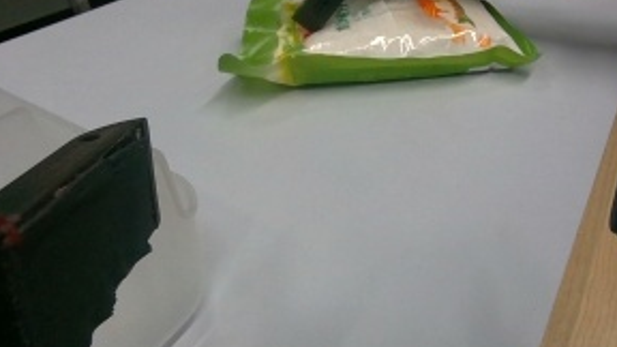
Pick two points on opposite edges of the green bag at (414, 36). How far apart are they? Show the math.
Actual size ~ 20.2 cm
Opposite edges: (242, 40), (518, 34)
Size in the image = sqrt((518 - 242)**2 + (40 - 34)**2) = 276 px
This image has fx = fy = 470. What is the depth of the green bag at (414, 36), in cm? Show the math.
Depth = focal length * actual size / size in the image = 470 * 20.2 / 276 = 34.4 cm
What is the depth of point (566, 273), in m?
0.213
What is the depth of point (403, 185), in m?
0.246
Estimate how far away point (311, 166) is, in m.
0.264
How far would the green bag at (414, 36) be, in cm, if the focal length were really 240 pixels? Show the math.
Depth = focal length * actual size / size in the image = 240 * 20.2 / 276 = 17.6 cm
